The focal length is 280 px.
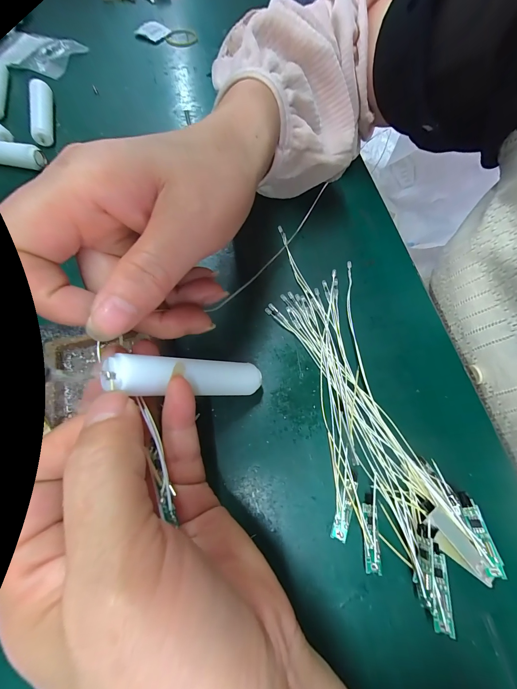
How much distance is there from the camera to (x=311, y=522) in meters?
0.160

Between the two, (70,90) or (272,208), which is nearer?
(272,208)

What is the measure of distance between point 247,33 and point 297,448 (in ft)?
0.856

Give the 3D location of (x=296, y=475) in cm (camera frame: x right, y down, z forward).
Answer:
(2.3, 8.0, 17.0)

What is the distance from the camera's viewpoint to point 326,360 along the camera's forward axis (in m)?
0.196

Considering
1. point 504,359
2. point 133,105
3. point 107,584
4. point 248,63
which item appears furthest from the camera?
point 133,105

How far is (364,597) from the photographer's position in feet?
0.481

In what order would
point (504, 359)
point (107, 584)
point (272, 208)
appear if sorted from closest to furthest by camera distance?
point (107, 584) → point (504, 359) → point (272, 208)

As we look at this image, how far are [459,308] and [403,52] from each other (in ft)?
0.621

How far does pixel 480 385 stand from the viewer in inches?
8.34

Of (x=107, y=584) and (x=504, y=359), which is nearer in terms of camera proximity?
(x=107, y=584)

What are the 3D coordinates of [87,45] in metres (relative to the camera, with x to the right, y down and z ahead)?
(-0.221, -0.385, 0.359)

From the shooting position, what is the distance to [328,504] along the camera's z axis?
164 mm

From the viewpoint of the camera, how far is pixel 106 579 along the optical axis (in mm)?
61

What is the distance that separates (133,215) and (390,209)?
0.724m

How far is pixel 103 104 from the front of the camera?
323 mm

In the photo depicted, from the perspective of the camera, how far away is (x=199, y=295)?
0.475ft

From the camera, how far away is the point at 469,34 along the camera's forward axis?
16.9 centimetres

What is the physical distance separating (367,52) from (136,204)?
234 millimetres

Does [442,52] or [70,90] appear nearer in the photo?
[442,52]

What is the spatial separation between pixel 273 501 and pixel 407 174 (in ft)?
2.517

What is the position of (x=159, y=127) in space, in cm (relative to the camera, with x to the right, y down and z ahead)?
(-11.3, -24.8, 31.9)

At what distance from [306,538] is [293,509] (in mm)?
16
